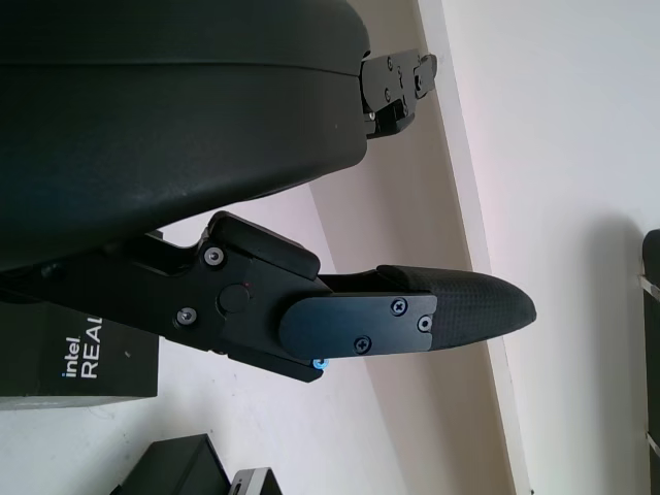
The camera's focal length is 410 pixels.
how far away is point (454, 27) from the lid near (84, 365)
No need to be exact. Say it as you would aloud. Answer: Four hundred forty-six millimetres.
Distance of point (641, 441) from the lens? No need to be exact. Say it as you would aloud. Answer: Five hundred sixty-four millimetres.
is the camera less than 300 millimetres away from the lid near (84, 365) Answer: Yes.
How far away does point (454, 27) sit from the point where this was shot? No need to be exact. Say it as you would aloud. Answer: Four hundred twenty-two millimetres.
Based on this photo, what's the distance between point (301, 400) and point (95, 393)? No need to be exact. Say it as you would aloud. Answer: Two hundred forty-two millimetres.
Find the distance between point (641, 441) and point (634, 122). No need to be exact. Say it as you would aloud. Answer: Four hundred forty-three millimetres.
For point (301, 400) and point (95, 393), whose distance to the camera is larger? Answer: Point (301, 400).
Is point (548, 142) nearer to the camera than point (64, 398), or the other way round? Answer: Point (64, 398).
